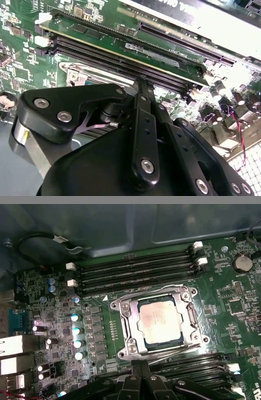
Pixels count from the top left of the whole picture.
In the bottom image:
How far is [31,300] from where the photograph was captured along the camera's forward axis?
0.623ft

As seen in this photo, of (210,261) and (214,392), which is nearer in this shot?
(214,392)

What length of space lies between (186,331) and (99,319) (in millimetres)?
96

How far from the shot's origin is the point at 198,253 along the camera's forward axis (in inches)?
7.16

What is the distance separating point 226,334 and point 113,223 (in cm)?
16.8

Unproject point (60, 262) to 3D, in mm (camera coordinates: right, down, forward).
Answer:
(-85, -50, 197)

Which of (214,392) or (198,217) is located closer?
(214,392)

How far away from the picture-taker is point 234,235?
0.667ft

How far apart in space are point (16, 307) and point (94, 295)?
92mm

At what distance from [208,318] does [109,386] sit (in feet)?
0.45

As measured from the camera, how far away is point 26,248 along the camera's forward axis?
0.15m

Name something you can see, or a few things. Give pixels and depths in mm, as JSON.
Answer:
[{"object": "motherboard socket", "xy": [122, 326], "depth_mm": 179}, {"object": "cpu", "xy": [160, 321], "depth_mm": 175}]

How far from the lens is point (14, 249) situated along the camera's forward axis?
5.82 inches

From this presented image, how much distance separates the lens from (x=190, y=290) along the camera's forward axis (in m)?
0.19

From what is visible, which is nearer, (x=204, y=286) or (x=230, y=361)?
(x=230, y=361)

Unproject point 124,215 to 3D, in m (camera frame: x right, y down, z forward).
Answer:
(-0.004, -0.078, 0.143)

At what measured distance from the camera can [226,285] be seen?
0.19 metres

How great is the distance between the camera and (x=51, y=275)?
19.6cm
